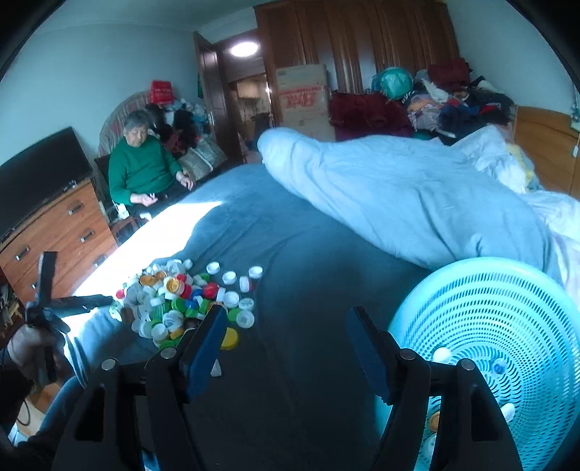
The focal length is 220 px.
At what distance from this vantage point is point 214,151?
1.951m

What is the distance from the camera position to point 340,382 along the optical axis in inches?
10.41

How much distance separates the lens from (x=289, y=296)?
42.3 centimetres

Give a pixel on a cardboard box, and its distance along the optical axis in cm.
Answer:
(303, 96), 144.8 cm

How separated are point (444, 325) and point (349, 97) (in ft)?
5.729

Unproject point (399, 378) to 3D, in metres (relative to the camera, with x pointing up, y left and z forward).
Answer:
(-0.045, -0.041, 0.062)

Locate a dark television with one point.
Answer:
(40, 174)

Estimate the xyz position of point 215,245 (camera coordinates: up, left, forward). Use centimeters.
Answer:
(1.4, 19.9, 61.4)

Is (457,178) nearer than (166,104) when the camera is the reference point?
Yes

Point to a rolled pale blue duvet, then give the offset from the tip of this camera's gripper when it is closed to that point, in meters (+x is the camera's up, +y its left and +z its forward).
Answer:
[399, 196], offset (0.195, -0.333, 0.449)

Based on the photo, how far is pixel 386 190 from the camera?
624 millimetres

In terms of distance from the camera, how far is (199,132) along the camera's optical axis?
1914 millimetres

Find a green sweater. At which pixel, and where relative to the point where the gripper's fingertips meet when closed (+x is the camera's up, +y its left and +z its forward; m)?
(140,170), offset (0.534, 0.906, 0.985)

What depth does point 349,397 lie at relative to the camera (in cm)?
24.3

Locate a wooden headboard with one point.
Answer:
[544, 145]

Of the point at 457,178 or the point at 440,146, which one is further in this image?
the point at 440,146

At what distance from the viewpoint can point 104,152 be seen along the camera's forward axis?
3.926 feet

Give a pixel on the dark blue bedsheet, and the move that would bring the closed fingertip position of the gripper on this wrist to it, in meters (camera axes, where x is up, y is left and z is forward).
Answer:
(308,261), offset (0.012, -0.053, 0.378)

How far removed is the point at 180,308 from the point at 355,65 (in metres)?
2.230

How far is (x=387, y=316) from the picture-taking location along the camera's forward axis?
34.8 cm

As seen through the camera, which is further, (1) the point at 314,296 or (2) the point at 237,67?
(2) the point at 237,67

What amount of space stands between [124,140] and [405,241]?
157.9 centimetres

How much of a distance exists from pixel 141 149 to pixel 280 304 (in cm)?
137.2
